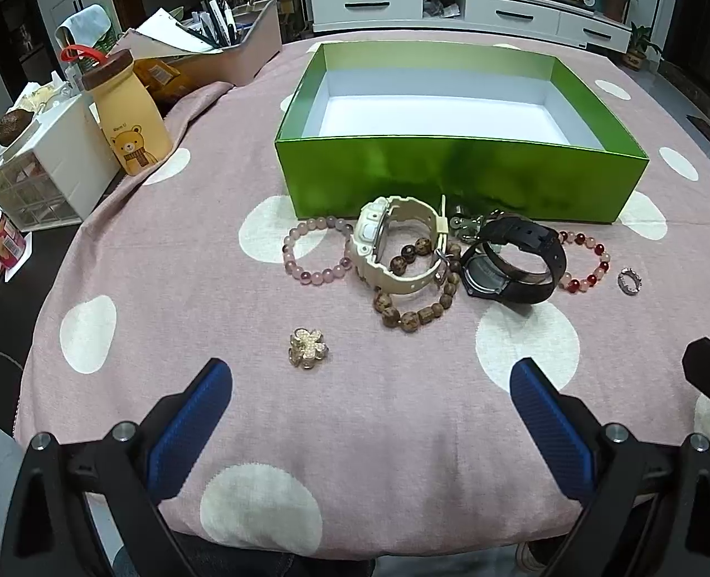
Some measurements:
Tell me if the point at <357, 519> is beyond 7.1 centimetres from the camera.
Yes
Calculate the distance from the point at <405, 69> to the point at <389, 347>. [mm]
roughly 305 millimetres
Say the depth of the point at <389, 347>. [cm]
It's 20.0 centimetres away.
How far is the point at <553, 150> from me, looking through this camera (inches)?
7.2 inches or so.
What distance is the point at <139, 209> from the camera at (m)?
I'd say 0.287 metres.
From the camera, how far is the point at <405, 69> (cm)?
32.2 centimetres from the camera.
